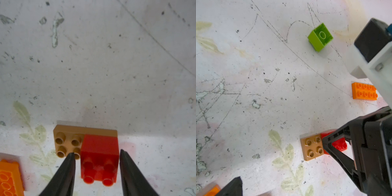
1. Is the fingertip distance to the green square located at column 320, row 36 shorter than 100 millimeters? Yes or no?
No.
